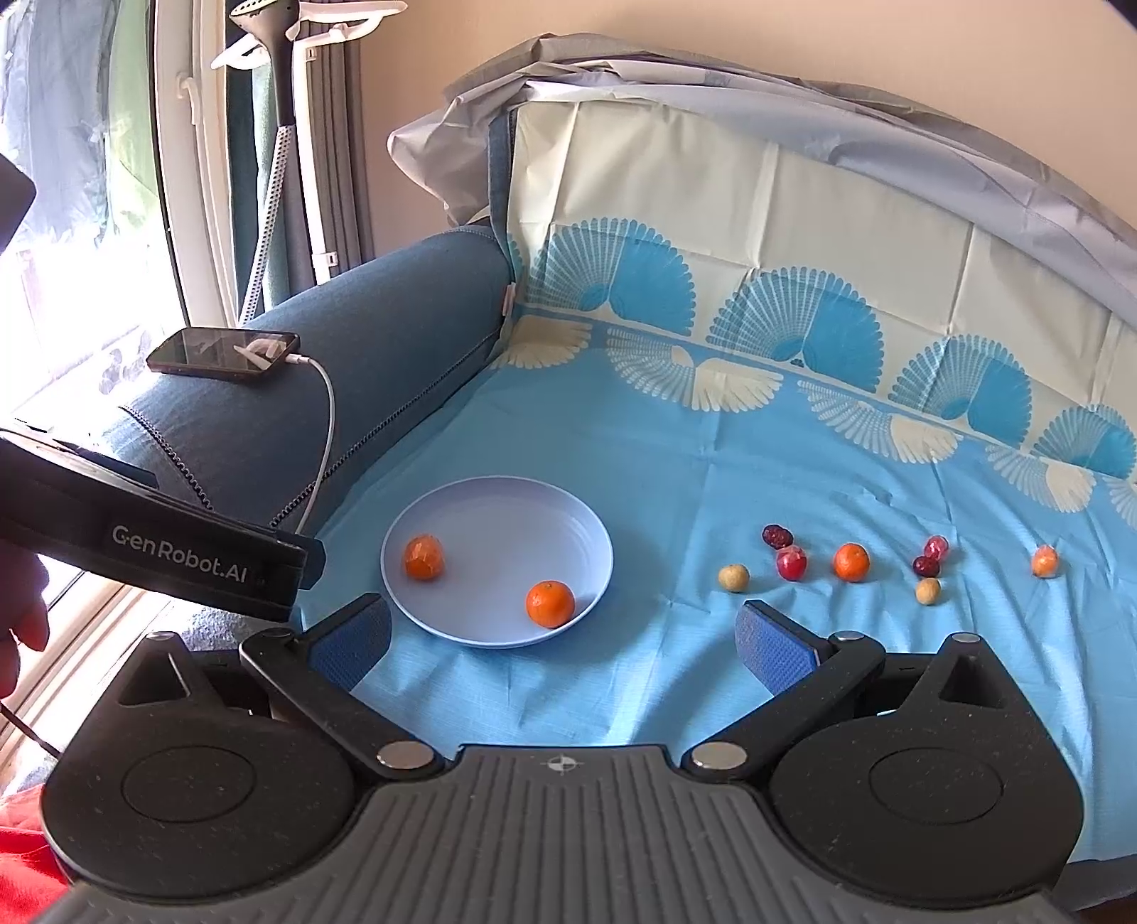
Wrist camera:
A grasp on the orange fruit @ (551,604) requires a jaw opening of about 3.9 cm.
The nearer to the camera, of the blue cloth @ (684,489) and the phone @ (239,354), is the phone.
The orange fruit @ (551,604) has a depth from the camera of 40.6 cm.
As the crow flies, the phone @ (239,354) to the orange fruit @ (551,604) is 36.6 cm.
